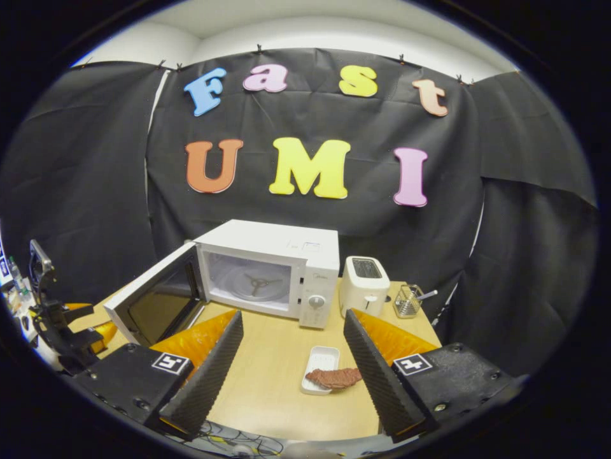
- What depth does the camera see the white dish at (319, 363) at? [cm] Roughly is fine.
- 39 cm.
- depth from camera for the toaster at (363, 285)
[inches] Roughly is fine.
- 21 in.
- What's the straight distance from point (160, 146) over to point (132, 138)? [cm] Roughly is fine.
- 21 cm.
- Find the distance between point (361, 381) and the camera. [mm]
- 334 mm.
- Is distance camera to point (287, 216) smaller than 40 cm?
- No.
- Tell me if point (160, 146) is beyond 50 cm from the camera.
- Yes.
